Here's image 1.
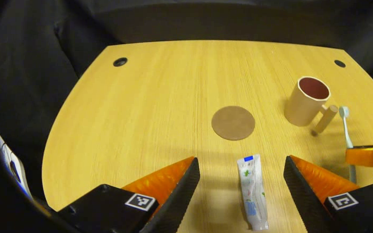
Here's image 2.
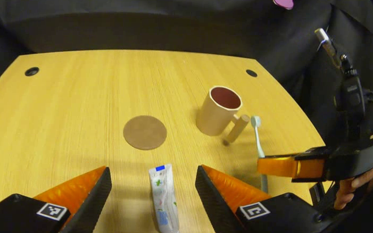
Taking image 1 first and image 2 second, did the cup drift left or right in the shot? left
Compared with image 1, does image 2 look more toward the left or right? right
